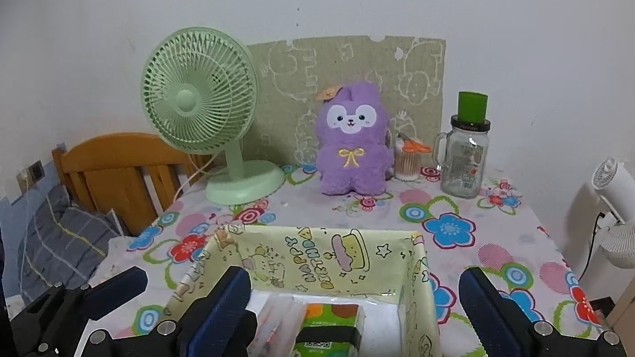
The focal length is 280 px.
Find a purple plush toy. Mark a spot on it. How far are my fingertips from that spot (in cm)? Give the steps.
Where the fingertips would meet: pixel (356, 269), depth ≈ 12.9 cm
Purple plush toy: pixel (355, 159), depth ≈ 47.3 cm
Forward = object depth - fingertip depth = 47.3 - 12.9 = 34.4 cm
Right of the fingertips ≈ 0.1 cm
Down from the fingertips ≈ -9.6 cm
Total distance = √(forward² + right² + down²) = √(34.4² + 0.1² + (-9.6)²) = 35.7 cm
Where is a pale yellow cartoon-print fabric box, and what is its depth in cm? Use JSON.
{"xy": [384, 266], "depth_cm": 25.3}
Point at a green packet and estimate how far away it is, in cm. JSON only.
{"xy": [327, 342], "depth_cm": 20.8}
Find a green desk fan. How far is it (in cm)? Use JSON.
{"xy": [200, 84], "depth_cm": 33.6}
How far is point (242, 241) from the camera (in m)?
0.257
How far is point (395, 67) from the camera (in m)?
0.514
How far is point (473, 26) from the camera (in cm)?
45.0
